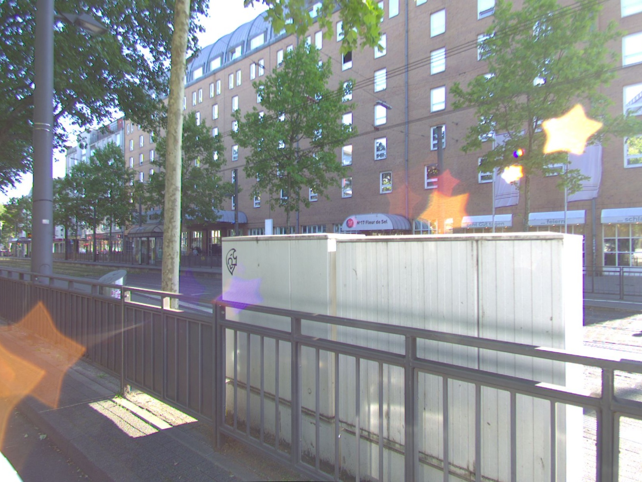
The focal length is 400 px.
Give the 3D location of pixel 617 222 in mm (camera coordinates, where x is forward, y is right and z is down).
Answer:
(23522, 16431, -979)

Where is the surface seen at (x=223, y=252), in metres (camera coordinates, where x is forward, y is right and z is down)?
(3.04, -0.75, 0.09)

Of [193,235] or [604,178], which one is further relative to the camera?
[193,235]

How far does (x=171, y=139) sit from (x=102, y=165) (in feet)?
127

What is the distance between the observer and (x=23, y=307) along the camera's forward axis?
561 centimetres

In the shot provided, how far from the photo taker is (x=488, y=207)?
27.7m

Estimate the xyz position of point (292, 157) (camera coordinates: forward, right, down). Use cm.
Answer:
(2227, -160, -453)

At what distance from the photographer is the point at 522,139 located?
13.5 m

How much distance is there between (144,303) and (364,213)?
25.7 m

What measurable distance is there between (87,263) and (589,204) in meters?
43.7

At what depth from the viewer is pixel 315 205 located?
37.3m

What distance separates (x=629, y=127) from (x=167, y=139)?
12.8m

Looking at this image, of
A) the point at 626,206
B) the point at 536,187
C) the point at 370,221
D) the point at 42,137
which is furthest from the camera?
the point at 370,221

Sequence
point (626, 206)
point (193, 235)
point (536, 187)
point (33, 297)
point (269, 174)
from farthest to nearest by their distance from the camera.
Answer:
1. point (193, 235)
2. point (536, 187)
3. point (626, 206)
4. point (269, 174)
5. point (33, 297)

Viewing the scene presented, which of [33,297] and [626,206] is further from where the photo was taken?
[626,206]

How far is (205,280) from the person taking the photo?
2090cm

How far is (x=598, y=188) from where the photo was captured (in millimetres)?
19886

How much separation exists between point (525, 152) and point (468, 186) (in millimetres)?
16356

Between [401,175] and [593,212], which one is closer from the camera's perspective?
[593,212]

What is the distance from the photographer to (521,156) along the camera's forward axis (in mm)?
14474

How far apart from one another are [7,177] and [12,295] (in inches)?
1624

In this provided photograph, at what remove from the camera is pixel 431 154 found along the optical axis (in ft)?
99.6

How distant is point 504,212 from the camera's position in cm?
2709
